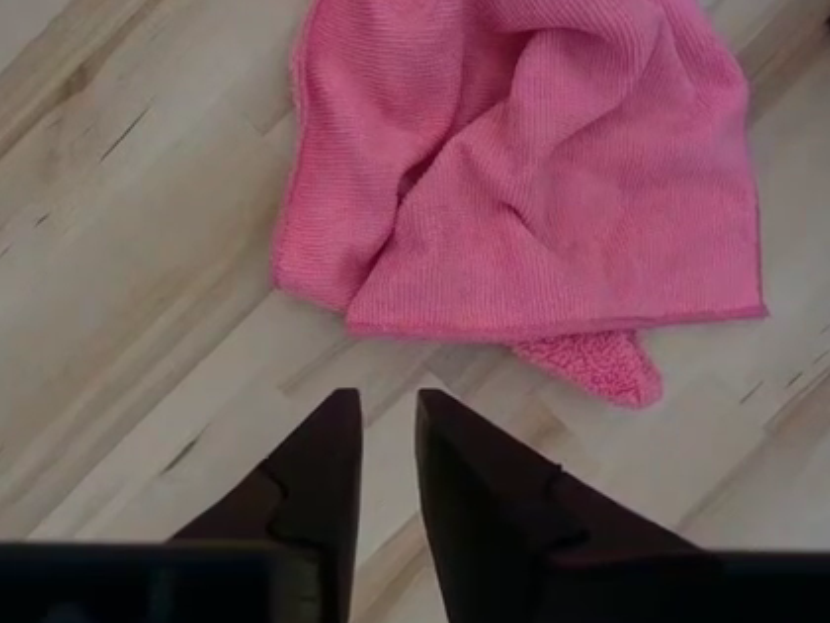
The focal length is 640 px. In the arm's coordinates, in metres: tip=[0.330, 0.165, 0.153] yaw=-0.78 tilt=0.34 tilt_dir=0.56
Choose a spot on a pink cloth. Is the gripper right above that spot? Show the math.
Pink cloth: pixel (522, 200)
Where the gripper would land: (330, 353)
Error right in the image ≈ 0.071 m
Error up in the image ≈ 0.060 m
Image right, in the arm's axes = (cos(yaw), sin(yaw)) = (cos(-0.78), sin(-0.78)) = (0.711, -0.703)
Image up, in the arm's axes = (-sin(yaw), cos(yaw)) = (0.703, 0.711)
Move = error right × image right + error up × image up = 0.071 × (0.711, -0.703) + 0.060 × (0.703, 0.711) = (0.093, -0.007) m
Target = tip + move = (0.330, 0.165) + (0.093, -0.007) = (0.423, 0.158) m
Distance to move = √(0.093² + (-0.007)²) = 0.093 m
Lined up (within 0.02 m)? 0.093 ≥ 0.02, so no
